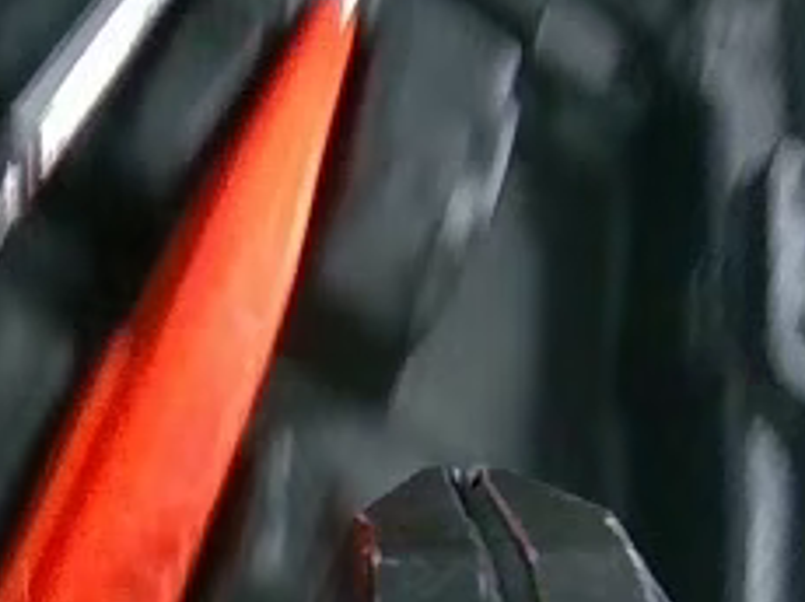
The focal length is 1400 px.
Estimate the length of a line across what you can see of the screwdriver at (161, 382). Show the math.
Physical size ≈ 1.4 cm
Opposite edges: (100, 361), (249, 414)
Size in the image = √((249 − 100)² + (414 − 361)²) = 158 px
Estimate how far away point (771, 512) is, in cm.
15.6
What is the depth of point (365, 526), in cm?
9.3
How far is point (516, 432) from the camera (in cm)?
16.6
